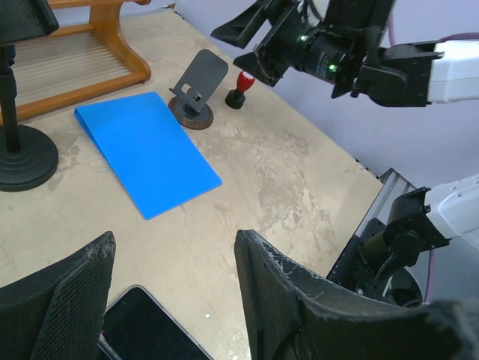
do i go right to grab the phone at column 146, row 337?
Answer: no
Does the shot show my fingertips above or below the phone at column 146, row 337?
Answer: above
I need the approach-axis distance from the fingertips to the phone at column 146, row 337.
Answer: 3.6 cm
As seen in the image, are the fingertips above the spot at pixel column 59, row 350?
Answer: yes
